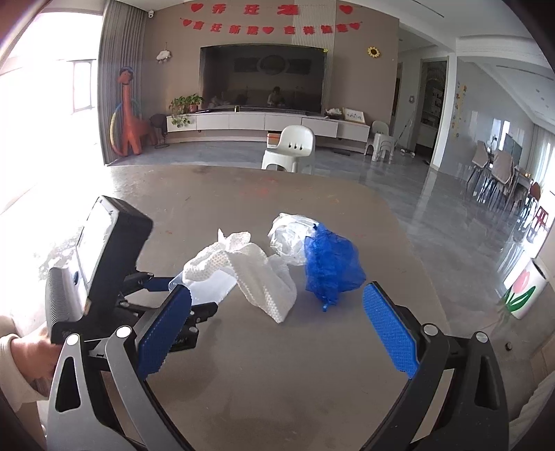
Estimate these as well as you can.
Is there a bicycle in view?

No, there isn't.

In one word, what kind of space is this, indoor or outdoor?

Indoor

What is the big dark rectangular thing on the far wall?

A television

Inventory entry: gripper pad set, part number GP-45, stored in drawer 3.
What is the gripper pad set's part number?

GP-45

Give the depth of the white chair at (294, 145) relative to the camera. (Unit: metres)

Approx. 1.50 meters

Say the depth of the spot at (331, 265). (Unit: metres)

Approx. 0.23 meters

